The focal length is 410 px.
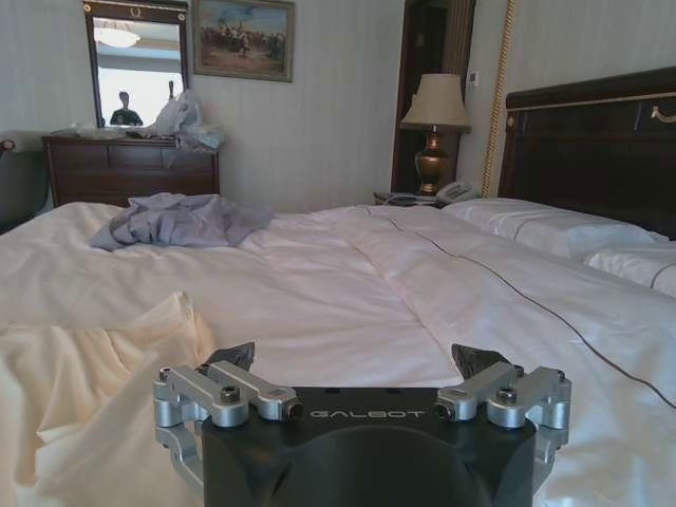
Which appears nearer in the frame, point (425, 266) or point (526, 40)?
point (425, 266)

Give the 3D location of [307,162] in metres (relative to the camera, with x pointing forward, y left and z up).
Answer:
(3.735, 0.235, 0.845)

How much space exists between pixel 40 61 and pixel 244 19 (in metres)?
1.56

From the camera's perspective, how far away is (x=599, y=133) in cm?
161.2

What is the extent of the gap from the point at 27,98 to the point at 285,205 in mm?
2133

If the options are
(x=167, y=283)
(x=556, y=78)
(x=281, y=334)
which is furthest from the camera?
(x=556, y=78)

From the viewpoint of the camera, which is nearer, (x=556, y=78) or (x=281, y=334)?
(x=281, y=334)

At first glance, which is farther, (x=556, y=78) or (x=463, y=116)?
(x=463, y=116)

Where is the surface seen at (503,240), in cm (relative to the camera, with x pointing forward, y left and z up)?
(111.4, -45.5, 4.2)

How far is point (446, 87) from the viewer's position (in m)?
2.40

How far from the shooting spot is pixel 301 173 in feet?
12.30

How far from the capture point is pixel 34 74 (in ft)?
10.15

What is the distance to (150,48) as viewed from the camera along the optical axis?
318.3 cm

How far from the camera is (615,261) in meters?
1.06

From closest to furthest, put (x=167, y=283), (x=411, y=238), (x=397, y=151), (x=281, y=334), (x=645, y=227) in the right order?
(x=281, y=334) → (x=167, y=283) → (x=411, y=238) → (x=645, y=227) → (x=397, y=151)

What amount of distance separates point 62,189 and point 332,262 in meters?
2.71

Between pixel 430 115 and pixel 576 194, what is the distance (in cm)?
97.9

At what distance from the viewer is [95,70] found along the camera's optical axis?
10.307 ft

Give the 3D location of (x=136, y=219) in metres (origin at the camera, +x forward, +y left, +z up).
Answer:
(1.172, 0.560, 0.105)

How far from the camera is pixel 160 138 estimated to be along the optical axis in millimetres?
3000

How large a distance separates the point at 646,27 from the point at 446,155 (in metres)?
1.19

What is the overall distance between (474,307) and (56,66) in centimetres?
369.0

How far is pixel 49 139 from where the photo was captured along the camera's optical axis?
9.201 ft
